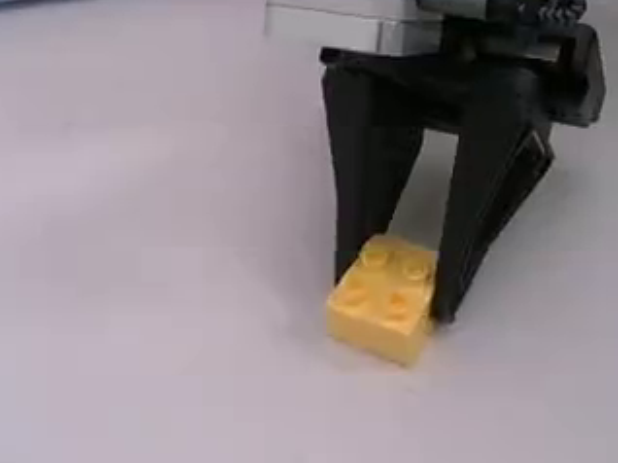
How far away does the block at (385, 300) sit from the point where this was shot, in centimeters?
About 26.0 cm.
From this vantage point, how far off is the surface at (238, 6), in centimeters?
About 44.4 cm.
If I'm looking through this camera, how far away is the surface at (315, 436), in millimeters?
About 251 mm.
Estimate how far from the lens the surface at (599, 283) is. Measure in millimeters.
About 282 mm.
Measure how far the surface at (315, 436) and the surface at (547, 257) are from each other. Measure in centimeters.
About 11.4 cm.
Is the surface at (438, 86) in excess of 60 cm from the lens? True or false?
False.
